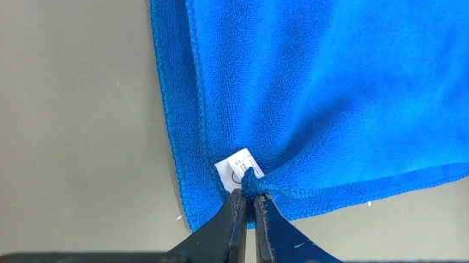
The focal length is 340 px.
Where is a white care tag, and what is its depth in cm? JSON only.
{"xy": [232, 168], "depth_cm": 17.4}
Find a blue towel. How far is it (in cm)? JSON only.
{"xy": [358, 67], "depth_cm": 22.3}
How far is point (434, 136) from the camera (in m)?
0.247
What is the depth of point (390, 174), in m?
0.230
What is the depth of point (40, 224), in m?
0.175
